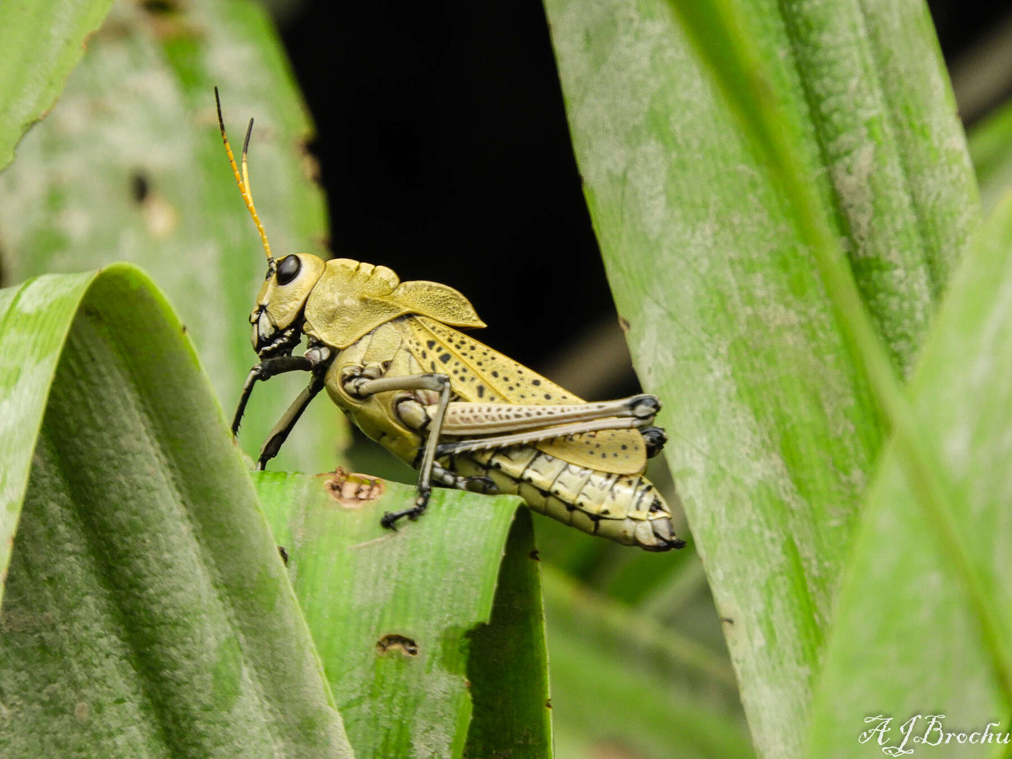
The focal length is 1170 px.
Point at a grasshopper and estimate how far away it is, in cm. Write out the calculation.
Location: (450, 396)
Edge pixels: (222, 141), (684, 541)
Apparent span = sqrt((684 - 222)^2 + (541 - 141)^2) = 611 px
Physical span: about 7.5 cm
Distance from the camera = focal length * physical span / apparent span = 1170 * 7.5 / 611 = 14.4 cm
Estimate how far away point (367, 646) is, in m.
0.098
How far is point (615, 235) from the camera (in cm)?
10.6
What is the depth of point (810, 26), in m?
0.107
